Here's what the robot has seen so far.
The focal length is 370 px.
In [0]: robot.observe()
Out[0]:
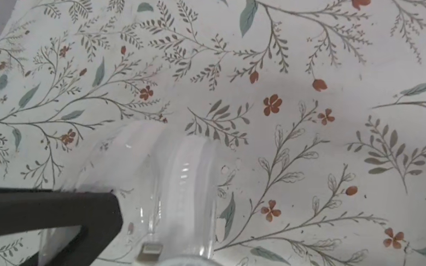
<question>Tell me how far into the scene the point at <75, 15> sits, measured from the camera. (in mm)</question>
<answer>459 mm</answer>
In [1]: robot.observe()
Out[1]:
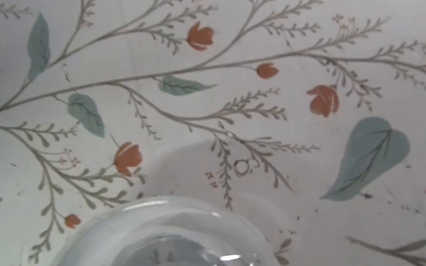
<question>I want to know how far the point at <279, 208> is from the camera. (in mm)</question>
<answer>127 mm</answer>
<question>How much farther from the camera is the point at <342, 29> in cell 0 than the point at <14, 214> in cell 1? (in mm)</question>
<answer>127 mm</answer>
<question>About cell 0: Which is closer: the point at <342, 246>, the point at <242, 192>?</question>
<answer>the point at <342, 246></answer>
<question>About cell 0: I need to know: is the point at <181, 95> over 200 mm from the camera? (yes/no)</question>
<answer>yes</answer>
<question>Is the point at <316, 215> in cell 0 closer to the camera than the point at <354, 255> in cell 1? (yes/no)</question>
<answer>no</answer>
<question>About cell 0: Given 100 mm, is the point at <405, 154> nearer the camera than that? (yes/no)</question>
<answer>no</answer>
